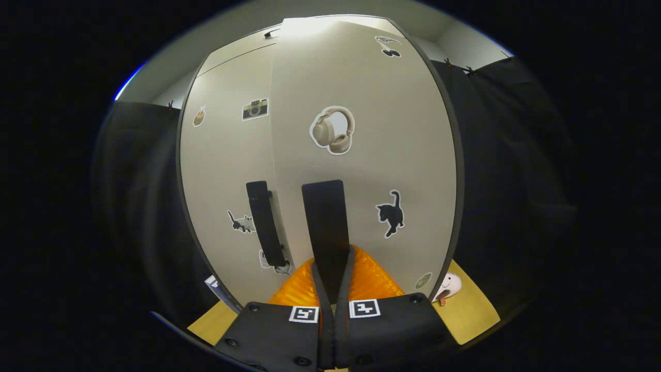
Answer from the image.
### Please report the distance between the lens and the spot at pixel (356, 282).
approx. 8.3 cm

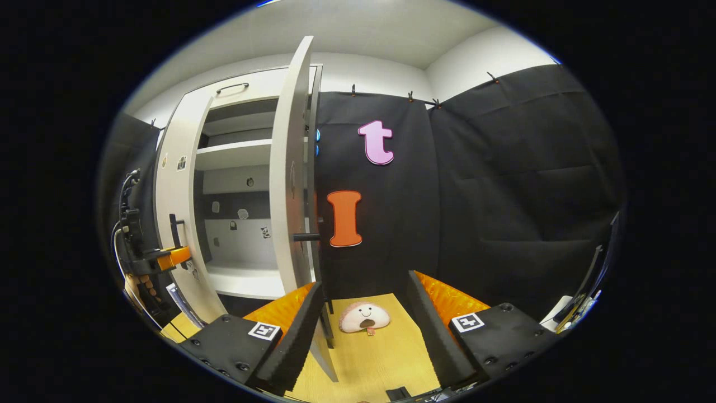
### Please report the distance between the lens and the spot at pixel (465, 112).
approx. 78.1 cm

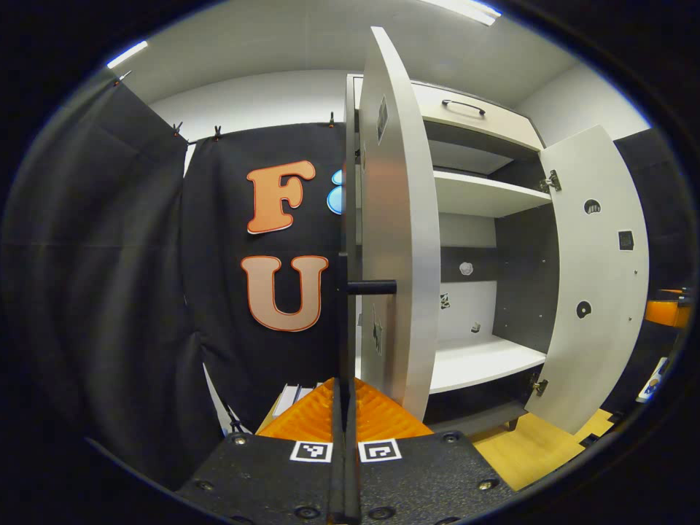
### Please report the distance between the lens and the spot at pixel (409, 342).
approx. 9.9 cm

